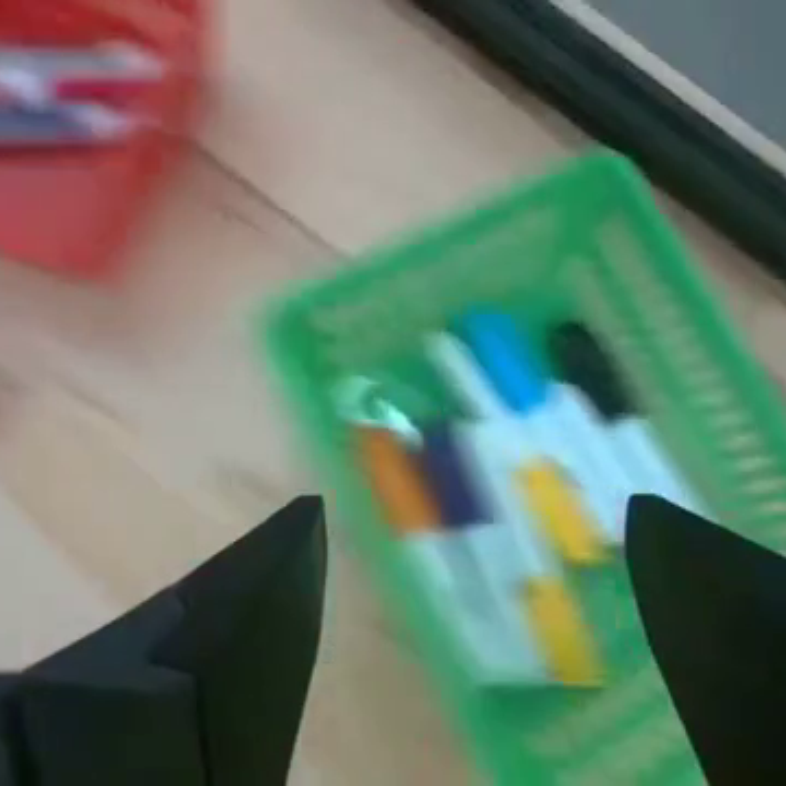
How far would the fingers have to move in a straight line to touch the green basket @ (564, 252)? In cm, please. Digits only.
13.7

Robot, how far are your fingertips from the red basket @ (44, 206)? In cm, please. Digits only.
20.2

